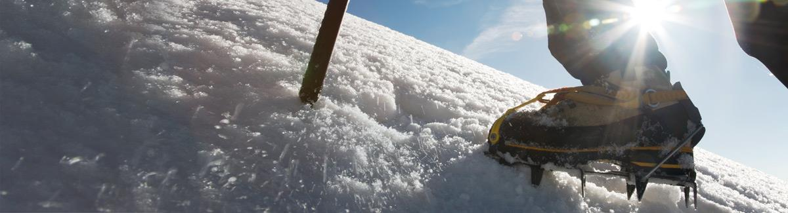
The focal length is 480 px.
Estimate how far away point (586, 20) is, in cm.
75.9
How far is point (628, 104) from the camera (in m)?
0.70
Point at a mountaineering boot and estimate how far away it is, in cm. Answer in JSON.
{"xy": [605, 126], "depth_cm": 70.1}
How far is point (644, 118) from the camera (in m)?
0.69
